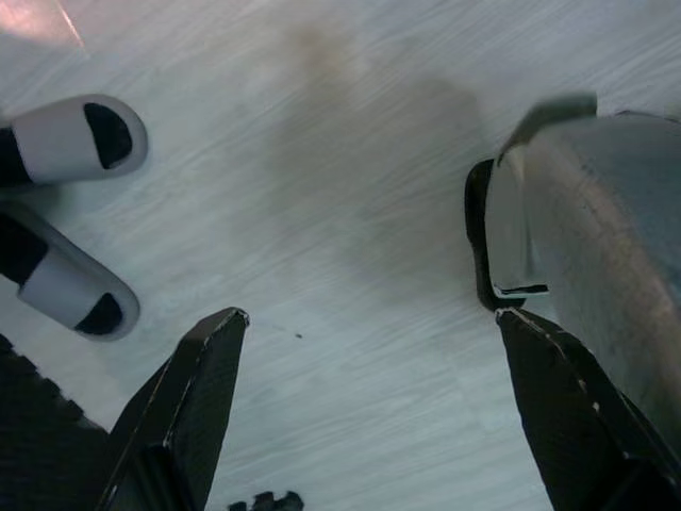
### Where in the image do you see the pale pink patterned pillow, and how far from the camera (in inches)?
This image doesn't seem to have a pale pink patterned pillow in it.

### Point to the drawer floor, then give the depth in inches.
This photo doesn't show any drawer floor.

### Find a pale floor and give the pixel.
x=351, y=193

